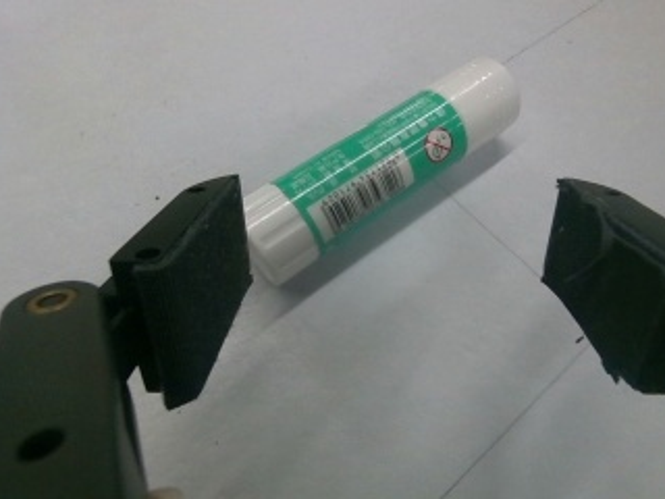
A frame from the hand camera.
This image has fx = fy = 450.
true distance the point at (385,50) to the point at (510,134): 6 centimeters.
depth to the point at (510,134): 16 centimeters.
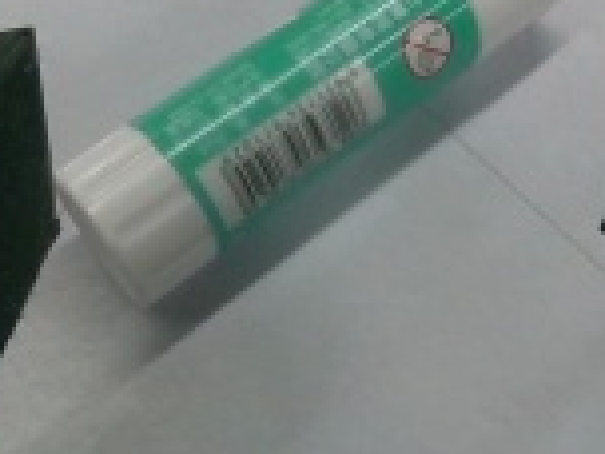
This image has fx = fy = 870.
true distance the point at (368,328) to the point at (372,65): 4 centimeters.
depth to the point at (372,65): 14 centimeters.
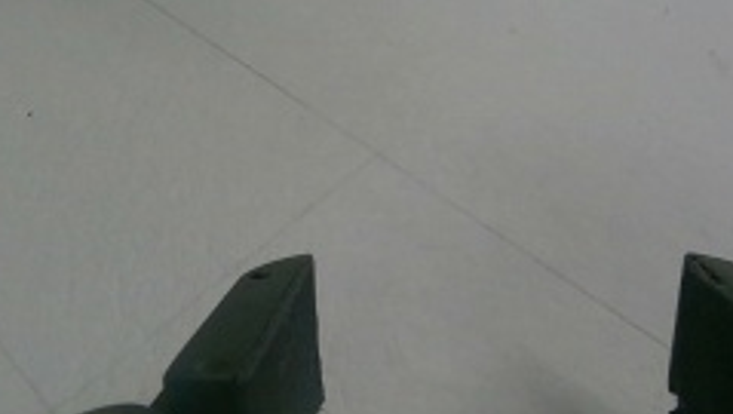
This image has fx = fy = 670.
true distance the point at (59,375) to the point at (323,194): 7 centimeters.
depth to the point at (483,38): 20 centimeters.
